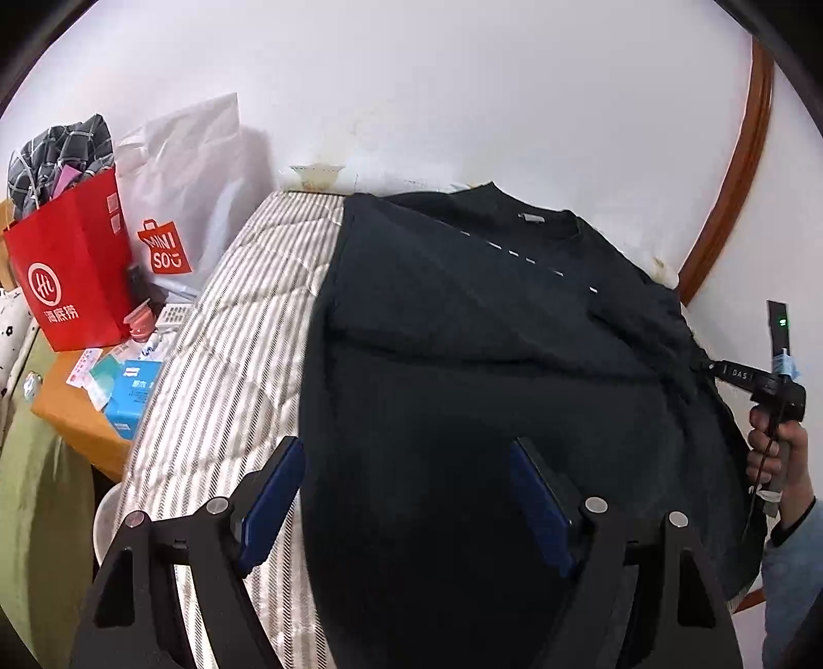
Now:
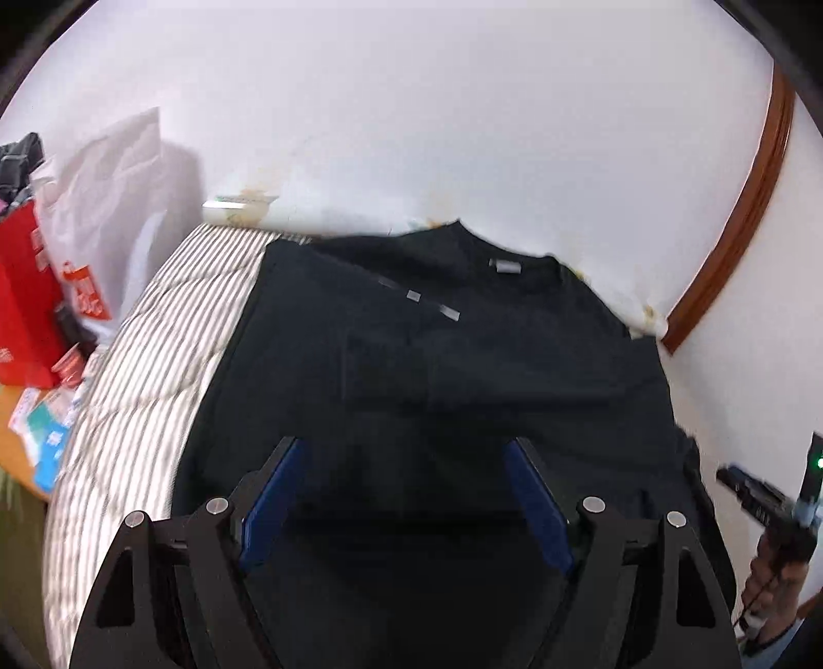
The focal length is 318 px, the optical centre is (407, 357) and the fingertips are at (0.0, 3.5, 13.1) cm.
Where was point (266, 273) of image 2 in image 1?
[348, 222]
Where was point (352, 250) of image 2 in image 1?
[413, 202]
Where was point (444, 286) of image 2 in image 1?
[485, 229]
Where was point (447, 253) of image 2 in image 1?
[486, 206]
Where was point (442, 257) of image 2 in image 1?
[482, 208]
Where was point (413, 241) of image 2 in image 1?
[458, 197]
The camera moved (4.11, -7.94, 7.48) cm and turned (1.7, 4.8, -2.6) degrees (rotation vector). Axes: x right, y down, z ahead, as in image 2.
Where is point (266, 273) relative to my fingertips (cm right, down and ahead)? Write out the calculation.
Same point in image 1: (348, 222)
Lens distortion: too large to triangulate
Estimated depth ≈ 25.7 cm
Right of the camera ≈ -12.5 cm
Down from the camera ≈ -7.5 cm
Offset = (right, down, depth) - fingertips = (-12.5, -7.5, 25.7) - (0.0, 3.5, 13.1) = (-12.5, -11.0, 12.6) cm
Between the fingers? no
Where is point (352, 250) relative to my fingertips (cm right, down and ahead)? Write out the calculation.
Same point in image 1: (413, 202)
Lens distortion: too large to triangulate
Estimated depth ≈ 30.4 cm
Right of the camera ≈ -5.5 cm
Down from the camera ≈ -10.7 cm
Offset = (right, down, depth) - fingertips = (-5.5, -10.7, 30.4) - (0.0, 3.5, 13.1) = (-5.5, -14.2, 17.3) cm
Between the fingers? no
